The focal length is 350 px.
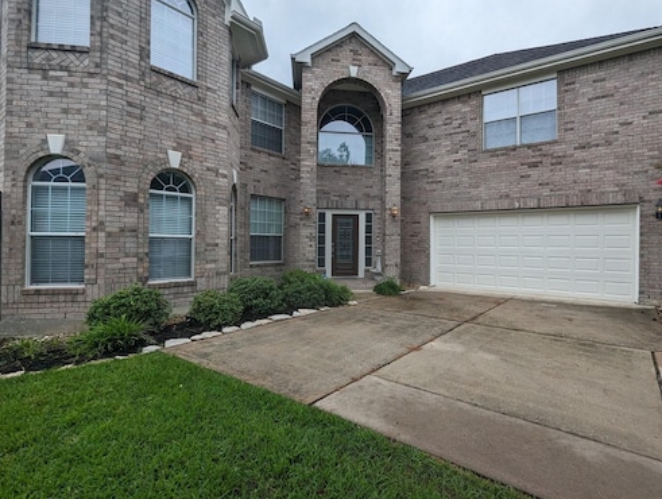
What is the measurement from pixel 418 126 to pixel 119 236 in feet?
27.6

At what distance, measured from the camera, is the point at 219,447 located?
2603 mm

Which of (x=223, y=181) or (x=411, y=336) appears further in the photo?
(x=223, y=181)

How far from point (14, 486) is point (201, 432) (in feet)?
3.38

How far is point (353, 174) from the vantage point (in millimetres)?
10489

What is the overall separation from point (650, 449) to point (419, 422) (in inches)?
65.6

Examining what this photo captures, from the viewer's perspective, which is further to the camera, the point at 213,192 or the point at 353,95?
the point at 353,95

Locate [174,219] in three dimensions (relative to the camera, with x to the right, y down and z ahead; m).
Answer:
(-2.92, -0.61, 6.81)

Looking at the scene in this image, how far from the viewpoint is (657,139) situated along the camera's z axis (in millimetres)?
6890

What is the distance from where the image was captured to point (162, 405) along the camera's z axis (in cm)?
325

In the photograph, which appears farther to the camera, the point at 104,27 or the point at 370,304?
the point at 370,304

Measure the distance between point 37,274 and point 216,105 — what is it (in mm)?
4314

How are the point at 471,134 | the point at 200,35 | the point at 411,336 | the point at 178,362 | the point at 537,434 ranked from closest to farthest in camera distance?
the point at 537,434, the point at 178,362, the point at 411,336, the point at 200,35, the point at 471,134

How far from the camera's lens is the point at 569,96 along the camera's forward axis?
7.91 m

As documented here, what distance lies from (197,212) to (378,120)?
6.34 m

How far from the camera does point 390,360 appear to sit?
4.30 m

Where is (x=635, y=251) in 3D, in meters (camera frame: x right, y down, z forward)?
(6.93, 0.04, 7.26)

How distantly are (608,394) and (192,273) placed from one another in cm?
667

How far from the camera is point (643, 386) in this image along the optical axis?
11.2ft

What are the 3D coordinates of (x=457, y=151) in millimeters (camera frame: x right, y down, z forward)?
(3739, -2877, 9640)

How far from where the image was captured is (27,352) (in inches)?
192

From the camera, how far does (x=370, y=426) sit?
2.85 meters

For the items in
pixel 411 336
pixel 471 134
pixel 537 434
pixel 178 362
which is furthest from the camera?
pixel 471 134
